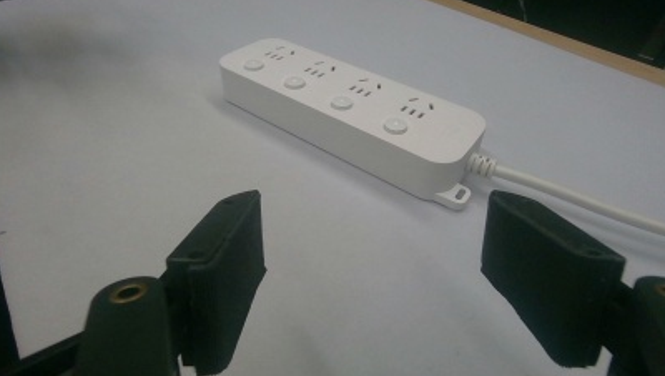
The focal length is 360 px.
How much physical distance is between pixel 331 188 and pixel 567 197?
0.14 meters

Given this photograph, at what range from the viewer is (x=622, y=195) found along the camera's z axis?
0.24 metres

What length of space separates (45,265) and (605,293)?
9.01 inches

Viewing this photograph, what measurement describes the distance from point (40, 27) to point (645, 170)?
1.907 ft

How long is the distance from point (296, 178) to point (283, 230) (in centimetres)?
4.3

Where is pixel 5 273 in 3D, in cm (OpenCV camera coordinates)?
(-16.2, 4.3, 17.8)

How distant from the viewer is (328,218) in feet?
0.70

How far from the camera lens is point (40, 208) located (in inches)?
8.22

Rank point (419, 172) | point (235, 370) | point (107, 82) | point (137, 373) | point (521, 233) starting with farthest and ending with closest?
point (107, 82), point (419, 172), point (235, 370), point (521, 233), point (137, 373)

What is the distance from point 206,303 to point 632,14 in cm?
201.6

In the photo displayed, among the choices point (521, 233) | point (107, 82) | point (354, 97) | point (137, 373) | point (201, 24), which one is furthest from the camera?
point (201, 24)

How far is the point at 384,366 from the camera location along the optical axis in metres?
0.15

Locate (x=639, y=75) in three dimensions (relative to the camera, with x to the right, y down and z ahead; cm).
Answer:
(33.2, -12.2, 38.9)

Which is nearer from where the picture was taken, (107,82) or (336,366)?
(336,366)

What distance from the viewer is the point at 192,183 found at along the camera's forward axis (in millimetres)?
228

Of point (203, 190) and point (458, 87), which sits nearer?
point (203, 190)

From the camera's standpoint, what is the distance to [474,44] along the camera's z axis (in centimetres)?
39.8

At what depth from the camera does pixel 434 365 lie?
0.507 feet

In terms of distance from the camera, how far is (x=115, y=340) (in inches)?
2.07

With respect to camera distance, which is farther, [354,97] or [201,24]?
[201,24]

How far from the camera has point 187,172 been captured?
0.24m

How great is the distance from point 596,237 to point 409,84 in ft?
0.63

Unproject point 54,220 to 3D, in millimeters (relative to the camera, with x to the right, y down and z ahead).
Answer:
(-157, 18, 203)
